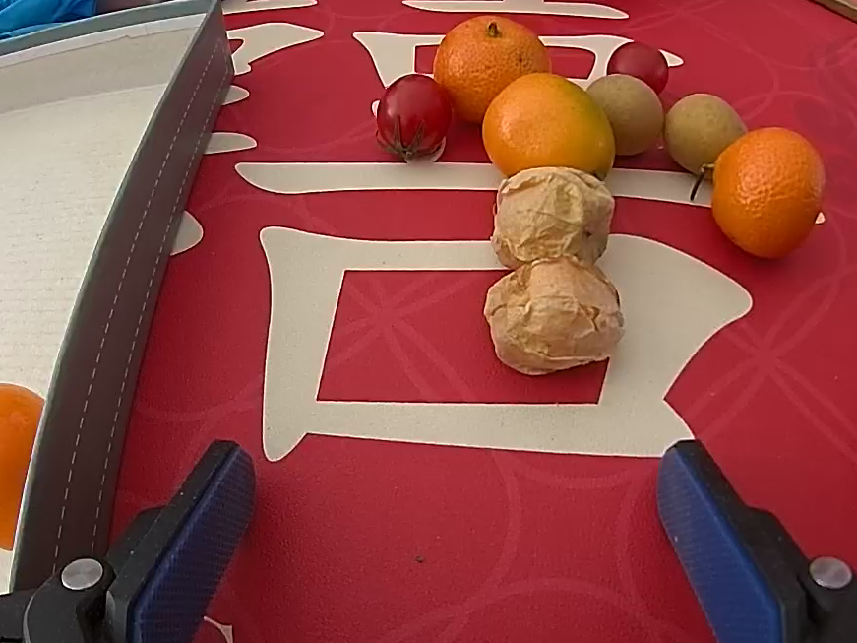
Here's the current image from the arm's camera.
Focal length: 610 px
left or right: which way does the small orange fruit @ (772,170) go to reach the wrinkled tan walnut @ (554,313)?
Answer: left
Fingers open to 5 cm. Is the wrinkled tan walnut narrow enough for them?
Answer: Yes.
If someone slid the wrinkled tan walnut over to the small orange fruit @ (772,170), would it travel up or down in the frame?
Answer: up
